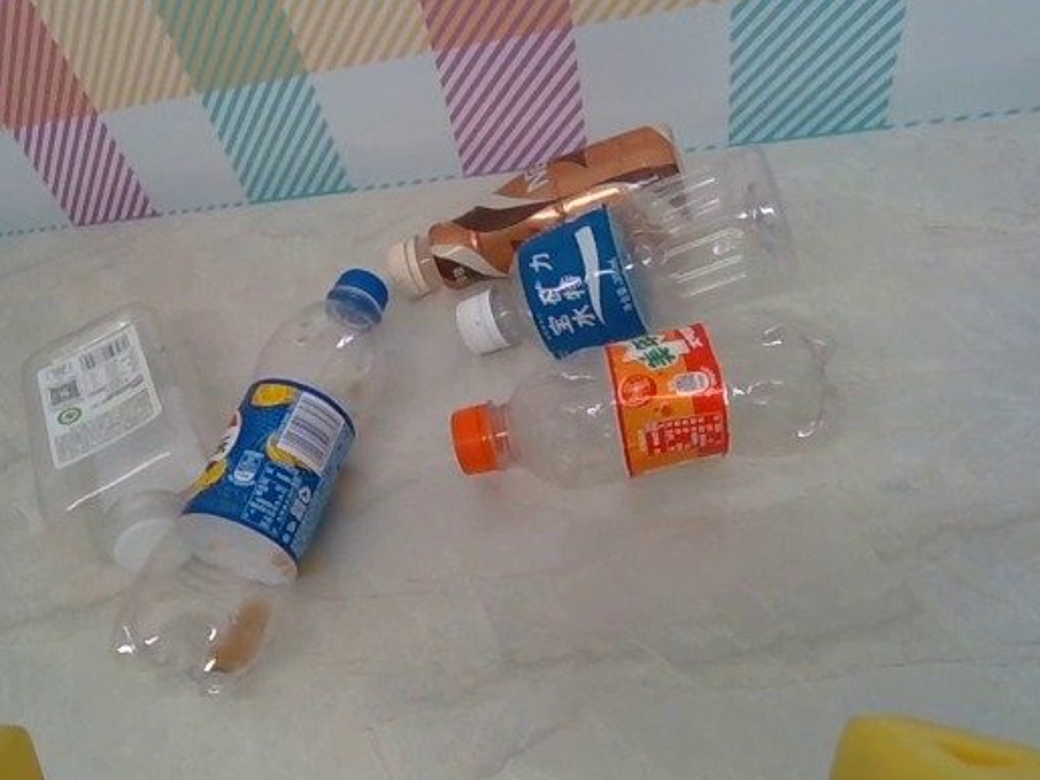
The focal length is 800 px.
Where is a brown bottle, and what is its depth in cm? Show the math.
Position in the image: (467, 249)
Edges: (400, 289), (672, 133)
Span in the image = √((672 - 400)² + (289 - 133)²) = 314 px
Actual span ≈ 16.4 cm
Distance from the camera = focal length · actual span / span in the image = 800 · 16.4 / 314 = 41.8 cm
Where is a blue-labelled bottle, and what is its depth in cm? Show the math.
Position in the image: (687, 243)
Edges: (459, 330), (782, 209)
Span in the image = √((782 - 459)² + (330 - 209)²) = 345 px
Actual span ≈ 15.8 cm
Distance from the camera = focal length · actual span / span in the image = 800 · 15.8 / 345 = 36.6 cm
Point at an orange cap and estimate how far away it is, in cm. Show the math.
Position in the image: (473, 429)
Edges: (468, 406), (480, 472)
Span in the image = √((480 - 468)² + (472 - 406)²) = 67 px
Actual span ≈ 2.9 cm
Distance from the camera = focal length · actual span / span in the image = 800 · 2.9 / 67 = 34.6 cm
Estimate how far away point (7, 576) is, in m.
0.42
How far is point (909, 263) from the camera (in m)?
0.39
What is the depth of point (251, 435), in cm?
35.1
